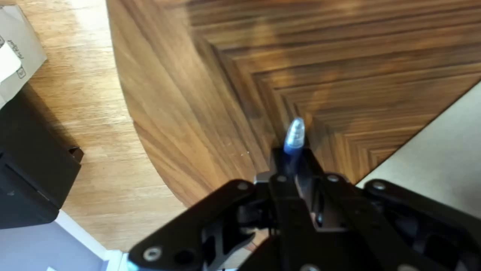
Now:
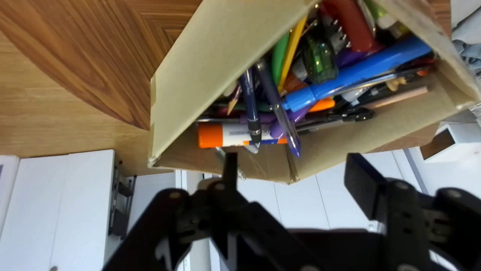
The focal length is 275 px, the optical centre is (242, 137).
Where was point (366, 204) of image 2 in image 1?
on the gripper
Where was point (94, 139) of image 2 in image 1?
hidden
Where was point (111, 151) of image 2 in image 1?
hidden
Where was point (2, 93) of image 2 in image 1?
[116, 194]
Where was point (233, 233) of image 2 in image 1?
on the gripper
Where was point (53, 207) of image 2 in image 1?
out of view
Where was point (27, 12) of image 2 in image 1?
[198, 154]
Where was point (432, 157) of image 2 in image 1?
out of view
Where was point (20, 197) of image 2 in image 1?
out of view
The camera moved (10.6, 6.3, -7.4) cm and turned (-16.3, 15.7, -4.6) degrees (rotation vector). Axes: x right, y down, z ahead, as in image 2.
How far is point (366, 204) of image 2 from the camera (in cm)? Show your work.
Match in image 1: it moves with the camera, so can't triangulate
Estimated depth ≈ 14.0 cm
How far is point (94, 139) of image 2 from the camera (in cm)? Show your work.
Match in image 1: hidden, so can't triangulate
Estimated depth ≈ 230.6 cm
